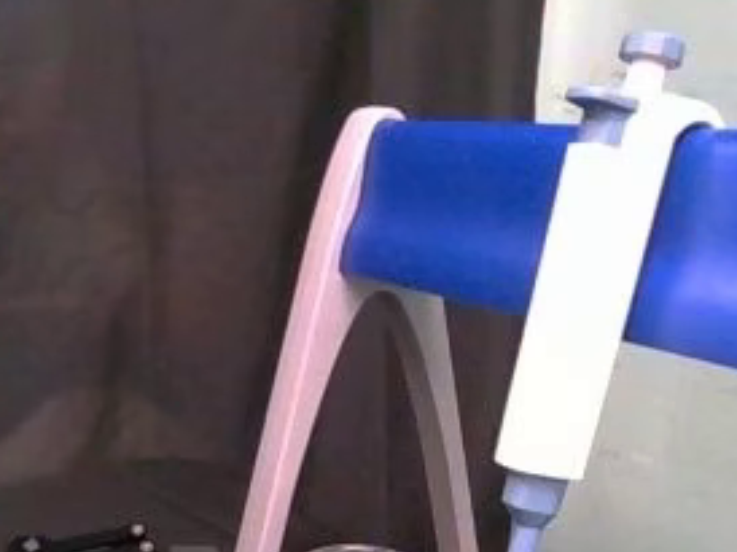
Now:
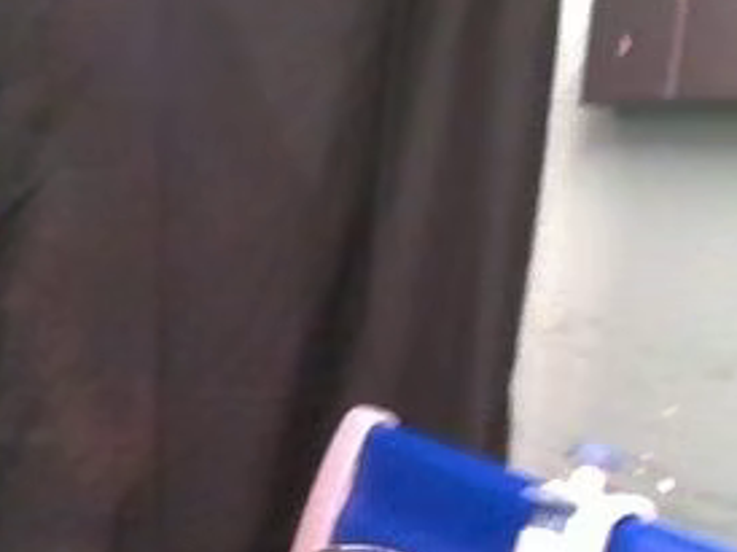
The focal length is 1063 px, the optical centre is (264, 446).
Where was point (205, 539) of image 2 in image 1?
[210, 350]
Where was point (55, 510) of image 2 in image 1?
[43, 322]
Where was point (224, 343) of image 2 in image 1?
[214, 125]
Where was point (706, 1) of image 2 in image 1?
out of view
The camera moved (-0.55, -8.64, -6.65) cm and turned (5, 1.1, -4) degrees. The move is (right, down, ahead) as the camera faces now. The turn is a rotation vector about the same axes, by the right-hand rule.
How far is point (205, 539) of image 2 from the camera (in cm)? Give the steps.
Same point in image 1: (210, 350)
Lens distortion: small
Without the rotation = (210, 350) rotated by (-5, -1.1, 4) degrees = (193, 439)
Disparity in y = 439 - 539 = -100 px
Pixels from centre = 439 - 446 = -7 px
Depth = (focal length × move down - pixels from centre × move ahead) / disparity = (1063 × (-8.64) - (-7) × (-6.65)) / (-100) = (-9184.32 - 46.55) / (-100) = -9230.87 / (-100) = 92.3 cm
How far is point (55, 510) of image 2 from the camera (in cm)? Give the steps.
Same point in image 1: (43, 322)
Lens distortion: small
Without the rotation = (43, 322) rotated by (-5, -1.1, 4) degrees = (29, 399)
Disparity in y = 399 - 510 = -111 px
Pixels from centre = 399 - 446 = -47 px
Depth = (focal length × move down - pixels from centre × move ahead) / disparity = (1063 × (-8.64) - (-47) × (-6.65)) / (-111) = (-9184.32 - 312.55) / (-111) = -9496.87 / (-111) = 85.6 cm
